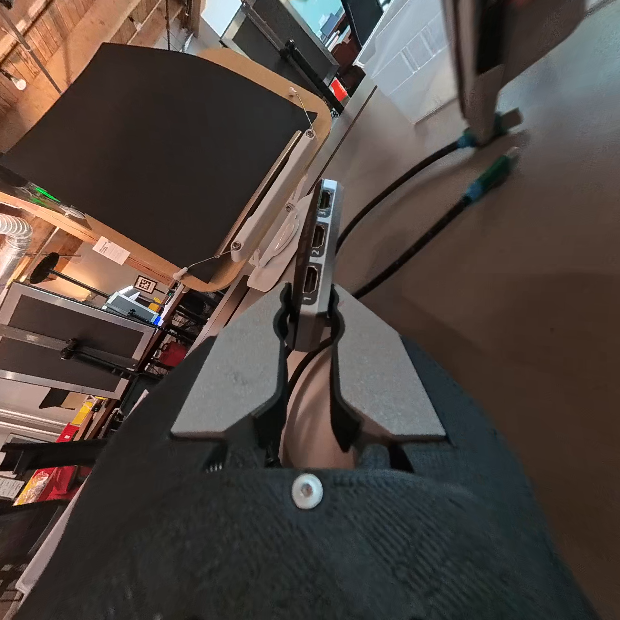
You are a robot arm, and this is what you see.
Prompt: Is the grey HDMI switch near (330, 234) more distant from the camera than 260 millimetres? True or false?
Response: false

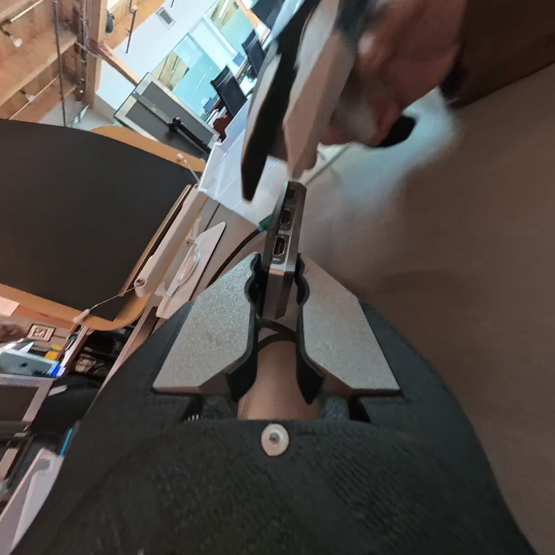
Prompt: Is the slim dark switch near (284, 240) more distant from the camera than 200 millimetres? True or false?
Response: false

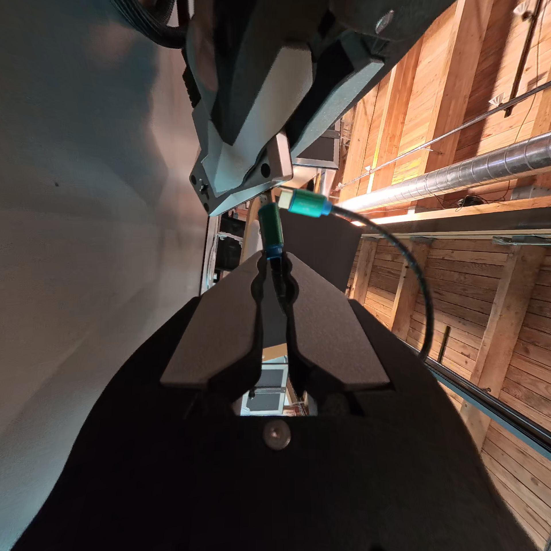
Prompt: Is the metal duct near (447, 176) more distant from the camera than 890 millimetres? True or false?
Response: true

